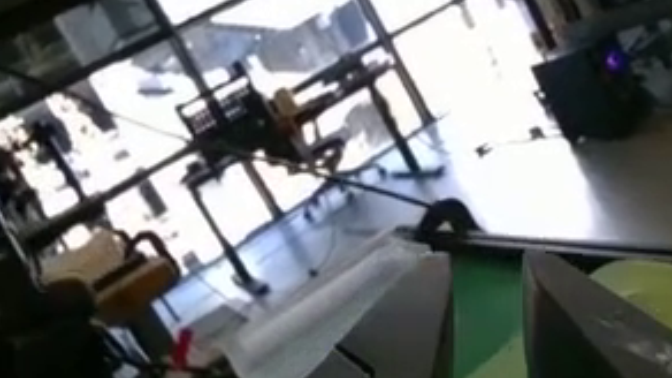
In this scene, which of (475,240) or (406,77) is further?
(406,77)

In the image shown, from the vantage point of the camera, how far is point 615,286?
1.356ft

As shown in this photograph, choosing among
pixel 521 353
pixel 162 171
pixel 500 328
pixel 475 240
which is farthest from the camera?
pixel 162 171

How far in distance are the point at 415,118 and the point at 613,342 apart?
453.2 centimetres

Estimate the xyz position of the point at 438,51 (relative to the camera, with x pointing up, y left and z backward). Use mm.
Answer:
(842, -633, -4556)

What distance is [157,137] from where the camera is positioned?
4.229 metres

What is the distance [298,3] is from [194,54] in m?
0.670

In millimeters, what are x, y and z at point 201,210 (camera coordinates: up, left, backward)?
(-116, 726, -4270)

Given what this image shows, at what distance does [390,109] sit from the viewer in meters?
4.541

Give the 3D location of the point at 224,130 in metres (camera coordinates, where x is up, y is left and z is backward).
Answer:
(0.330, 0.606, -4.284)

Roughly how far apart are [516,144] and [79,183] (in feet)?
7.864

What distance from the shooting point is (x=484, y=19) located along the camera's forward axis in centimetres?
451.1

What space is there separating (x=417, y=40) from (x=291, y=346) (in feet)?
13.151

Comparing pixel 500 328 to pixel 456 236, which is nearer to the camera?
pixel 500 328

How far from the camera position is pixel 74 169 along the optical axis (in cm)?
410.6

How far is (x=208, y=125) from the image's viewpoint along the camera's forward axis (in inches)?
167.41

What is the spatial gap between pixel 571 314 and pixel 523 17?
14.571 feet

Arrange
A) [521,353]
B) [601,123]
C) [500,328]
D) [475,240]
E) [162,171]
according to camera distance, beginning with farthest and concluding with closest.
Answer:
[162,171] > [601,123] > [475,240] > [500,328] > [521,353]

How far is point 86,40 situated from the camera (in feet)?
13.729

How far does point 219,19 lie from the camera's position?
4.385 metres

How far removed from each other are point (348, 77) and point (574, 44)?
4.591ft

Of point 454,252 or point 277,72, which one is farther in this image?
point 277,72

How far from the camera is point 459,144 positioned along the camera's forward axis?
453.2 cm
